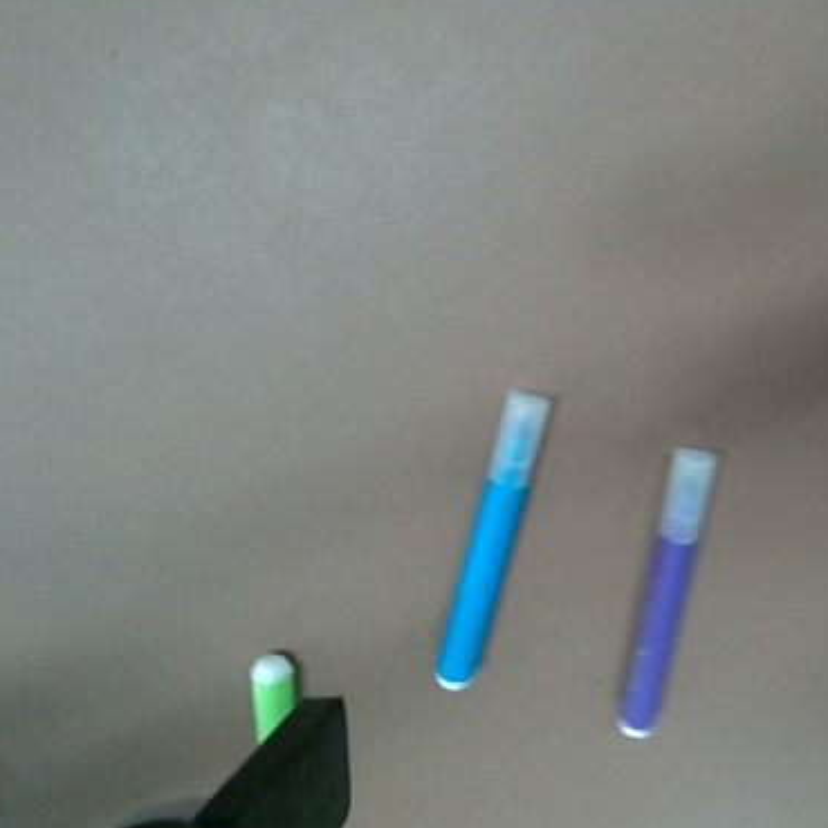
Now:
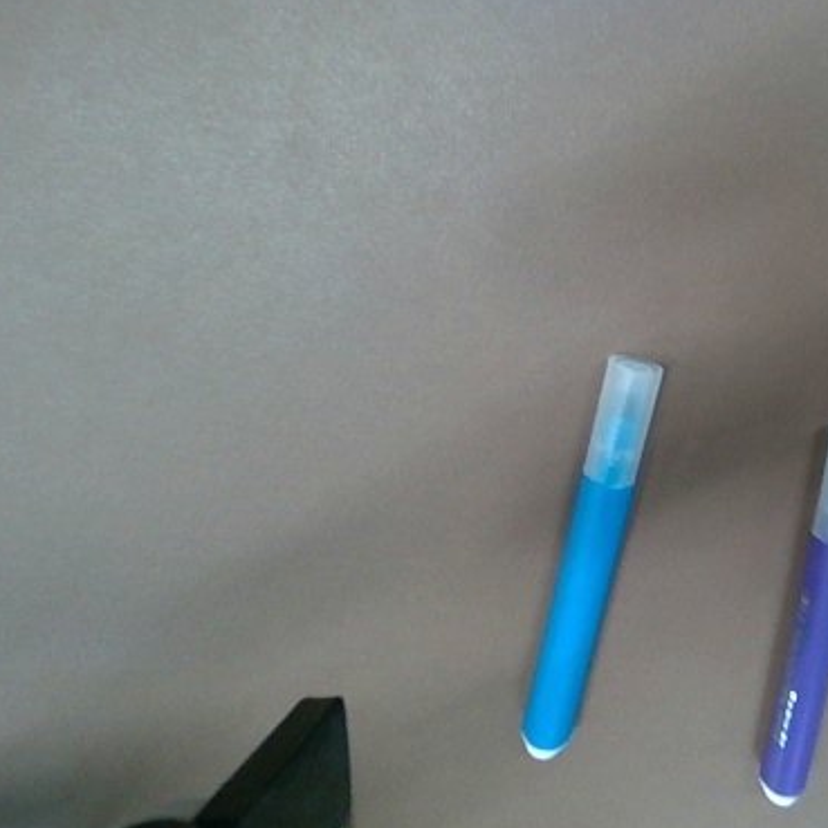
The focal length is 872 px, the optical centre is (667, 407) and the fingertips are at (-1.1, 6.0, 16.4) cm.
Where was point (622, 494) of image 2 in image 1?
[517, 493]
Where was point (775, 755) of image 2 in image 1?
[631, 698]
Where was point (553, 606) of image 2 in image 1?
[462, 574]
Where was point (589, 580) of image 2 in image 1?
[490, 557]
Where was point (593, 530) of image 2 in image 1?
[494, 520]
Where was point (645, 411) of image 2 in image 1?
[536, 433]
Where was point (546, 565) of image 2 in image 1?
[459, 543]
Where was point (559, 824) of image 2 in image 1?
[463, 742]
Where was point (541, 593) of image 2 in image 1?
[453, 562]
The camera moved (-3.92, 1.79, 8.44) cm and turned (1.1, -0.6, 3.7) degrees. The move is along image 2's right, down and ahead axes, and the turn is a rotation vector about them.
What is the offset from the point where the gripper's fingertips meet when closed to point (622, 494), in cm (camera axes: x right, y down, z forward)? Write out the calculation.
In image 1: (517, 493)
Lens distortion: small
Corrected for the turn = (517, 493) rotated by (-1.1, 0.6, -3.7) degrees = (532, 519)
Parallax in x = 532 - 622 = -90 px
Pixels from centre = 532 - 667 = -135 px
Depth = (focal length × move right - pixels from centre × move ahead) / parallax = (872 × (-3.92) - (-135) × 8.44) / (-90) = (-3418.24 - (-1139.4)) / (-90) = -2278.84 / (-90) = 25.3 cm
Right of the camera = (x - centre x) × depth / focal length = (622 - 667) × 25.3 / 872 = -1.3 cm
Down from the camera = (y - centre y) × depth / focal length = (494 - 407) × 25.3 / 872 = 2.5 cm
Offset = (right, down, depth) - fingertips = (-1.3, 2.5, 25.3) - (-1.1, 6.0, 16.4) = (-0.2, -3.5, 8.9) cm
Between the fingers? no
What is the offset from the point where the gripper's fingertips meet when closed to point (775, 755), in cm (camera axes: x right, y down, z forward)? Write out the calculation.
In image 1: (631, 698)
Lens distortion: small
Corrected for the turn = (631, 698) rotated by (-1.1, 0.6, -3.7) degrees = (659, 718)
Parallax in x = 659 - 775 = -116 px
Pixels from centre = 659 - 667 = -8 px
Depth = (focal length × move right - pixels from centre × move ahead) / parallax = (872 × (-3.92) - (-8) × 8.44) / (-116) = (-3418.24 - (-67.52)) / (-116) = -3350.72 / (-116) = 28.9 cm
Right of the camera = (x - centre x) × depth / focal length = (775 - 667) × 28.9 / 872 = 3.6 cm
Down from the camera = (y - centre y) × depth / focal length = (755 - 407) × 28.9 / 872 = 11.5 cm
Offset = (right, down, depth) - fingertips = (3.6, 11.5, 28.9) - (-1.1, 6.0, 16.4) = (4.7, 5.5, 12.5) cm
Between the fingers? no
